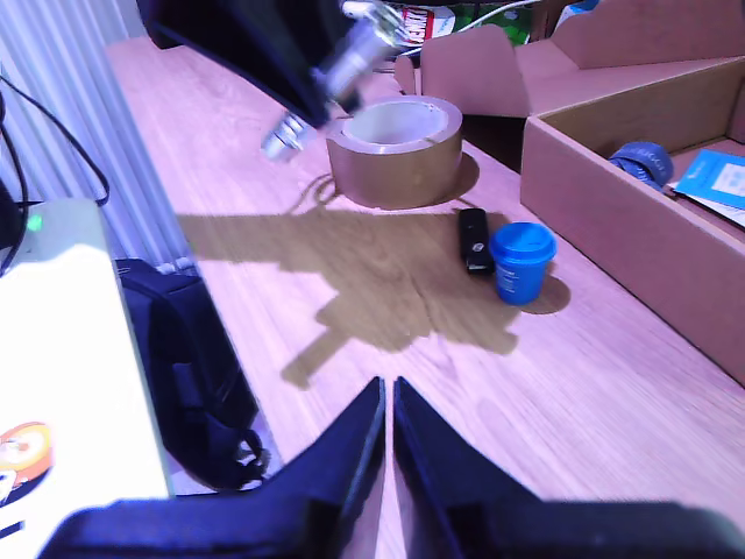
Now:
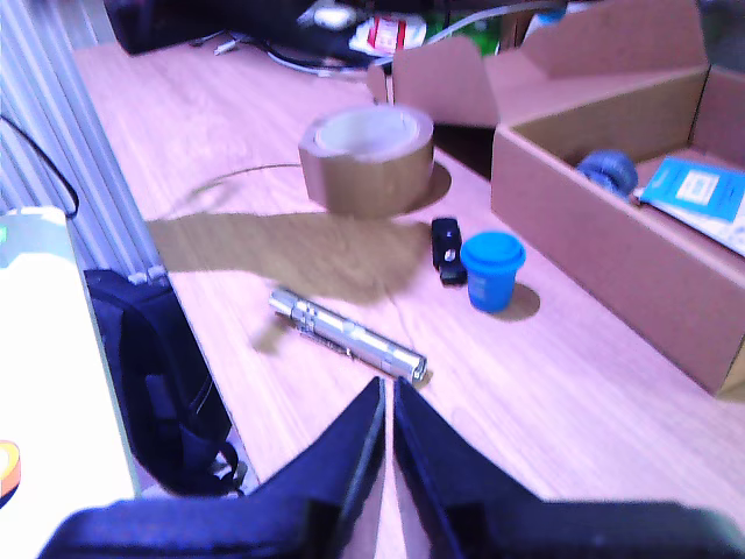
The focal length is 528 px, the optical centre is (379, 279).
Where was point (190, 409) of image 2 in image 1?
[216, 397]
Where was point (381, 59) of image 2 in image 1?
[409, 49]
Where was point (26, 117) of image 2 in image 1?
[57, 104]
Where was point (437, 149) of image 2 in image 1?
[465, 140]
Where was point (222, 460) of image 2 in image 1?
[247, 447]
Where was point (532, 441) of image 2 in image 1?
[561, 436]
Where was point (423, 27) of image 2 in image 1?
[451, 18]
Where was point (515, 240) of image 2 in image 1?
[545, 232]
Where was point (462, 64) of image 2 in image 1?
[493, 53]
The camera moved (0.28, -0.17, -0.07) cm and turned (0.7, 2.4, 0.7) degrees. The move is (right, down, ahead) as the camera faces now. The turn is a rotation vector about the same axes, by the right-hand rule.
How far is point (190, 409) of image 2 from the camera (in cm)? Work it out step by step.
Match in image 1: (216, 397)
Lens distortion: small
With the camera's turn undone = (216, 397) rotated by (-0.7, -2.4, -0.7) degrees = (192, 408)
Disparity in x = 192 - 190 = 2 px, too small to triangulate
Estimated depth: about 103.5 cm
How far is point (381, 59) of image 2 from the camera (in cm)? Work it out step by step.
Match in image 1: (409, 49)
Lens distortion: small
With the camera's turn undone = (409, 49) rotated by (-0.7, -2.4, -0.7) degrees = (384, 57)
Disparity in x = 384 - 381 = 3 px, too small to triangulate
Estimated depth: about 66.7 cm
